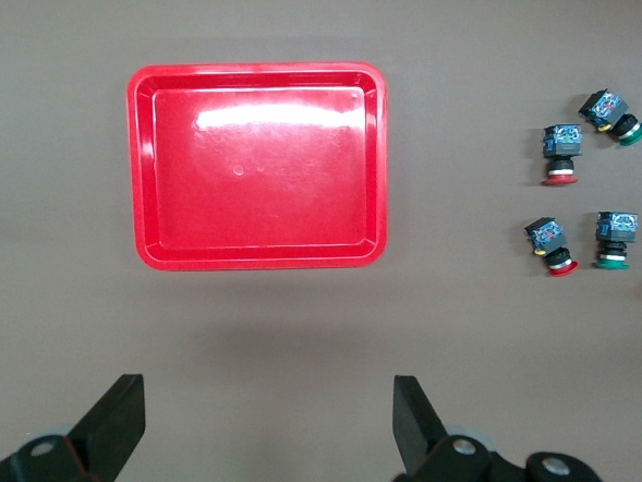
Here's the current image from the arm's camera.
Input: Measure how far the red tray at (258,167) is from the gripper's fingertips.
1: 0.446 meters 2: 0.973 meters
Output: 1
